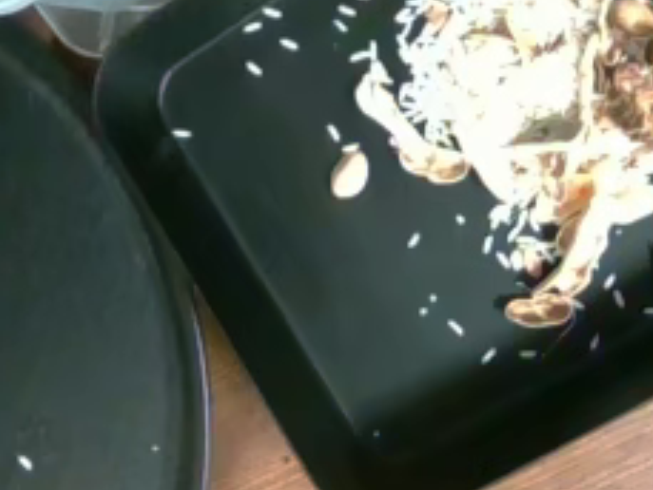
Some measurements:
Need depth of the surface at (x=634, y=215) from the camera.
~32.1 centimeters
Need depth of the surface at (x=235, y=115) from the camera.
~33.9 centimeters
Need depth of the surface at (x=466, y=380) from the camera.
~33.9 centimeters
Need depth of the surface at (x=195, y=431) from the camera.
~35.8 centimeters
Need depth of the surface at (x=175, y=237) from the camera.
~32.6 centimeters
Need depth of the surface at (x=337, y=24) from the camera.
~32.9 centimeters
